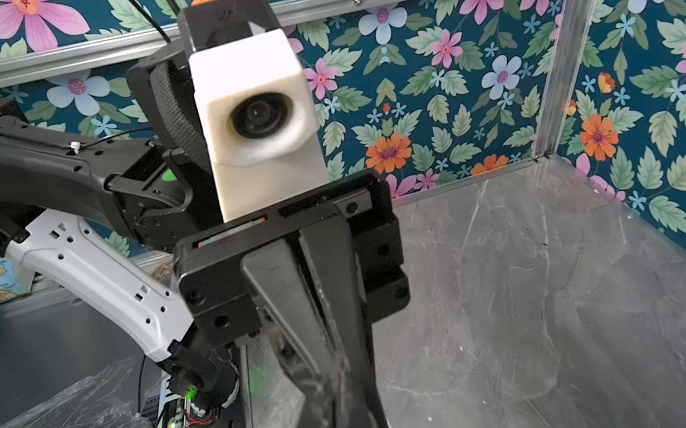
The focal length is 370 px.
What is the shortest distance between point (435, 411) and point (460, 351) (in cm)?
8.8

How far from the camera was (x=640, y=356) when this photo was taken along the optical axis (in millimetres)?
528

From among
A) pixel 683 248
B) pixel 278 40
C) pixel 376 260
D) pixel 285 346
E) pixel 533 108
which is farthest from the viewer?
pixel 533 108

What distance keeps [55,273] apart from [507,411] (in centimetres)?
53.9

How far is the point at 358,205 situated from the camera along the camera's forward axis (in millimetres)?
179

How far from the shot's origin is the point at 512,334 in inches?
22.37

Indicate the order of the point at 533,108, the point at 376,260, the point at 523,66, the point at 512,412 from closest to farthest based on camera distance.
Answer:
the point at 376,260 < the point at 512,412 < the point at 523,66 < the point at 533,108

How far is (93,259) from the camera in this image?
0.39m

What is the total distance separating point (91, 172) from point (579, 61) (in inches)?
33.62

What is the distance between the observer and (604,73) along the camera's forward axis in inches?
27.59

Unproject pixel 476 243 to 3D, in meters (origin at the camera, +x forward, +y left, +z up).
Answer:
(0.692, -0.241, -0.047)

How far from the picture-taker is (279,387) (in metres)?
0.55

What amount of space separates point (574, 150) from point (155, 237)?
863 millimetres

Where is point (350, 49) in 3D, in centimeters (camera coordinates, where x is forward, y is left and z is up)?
(64.4, -1.4, 27.6)

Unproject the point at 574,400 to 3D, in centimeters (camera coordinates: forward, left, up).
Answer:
(50.0, -28.8, -21.6)

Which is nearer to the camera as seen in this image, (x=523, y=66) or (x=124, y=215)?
(x=124, y=215)

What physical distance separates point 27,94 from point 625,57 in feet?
3.22

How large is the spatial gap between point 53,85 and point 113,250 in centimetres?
32.1

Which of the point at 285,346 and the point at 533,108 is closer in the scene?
the point at 285,346

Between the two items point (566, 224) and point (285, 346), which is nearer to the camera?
point (285, 346)

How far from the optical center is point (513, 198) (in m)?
0.76

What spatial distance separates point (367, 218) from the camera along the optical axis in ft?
0.61

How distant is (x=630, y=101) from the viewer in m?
0.67
